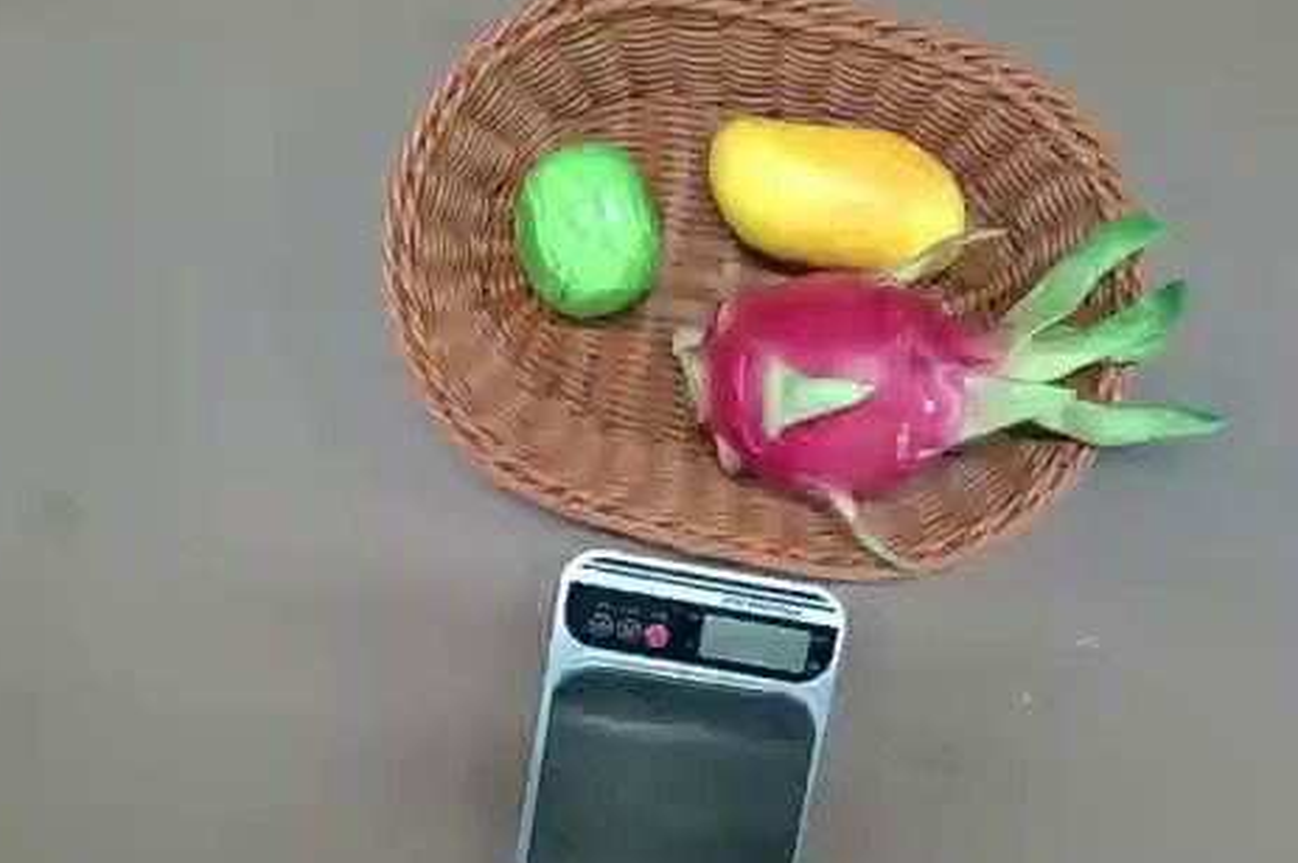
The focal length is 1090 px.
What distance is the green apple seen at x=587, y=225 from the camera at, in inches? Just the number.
18.6
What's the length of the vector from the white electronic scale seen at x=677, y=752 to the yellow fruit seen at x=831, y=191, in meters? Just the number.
0.282
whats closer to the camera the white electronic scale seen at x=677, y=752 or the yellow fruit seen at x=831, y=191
yellow fruit
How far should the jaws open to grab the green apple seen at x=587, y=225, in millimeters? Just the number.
66
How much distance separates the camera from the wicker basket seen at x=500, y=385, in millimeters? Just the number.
542
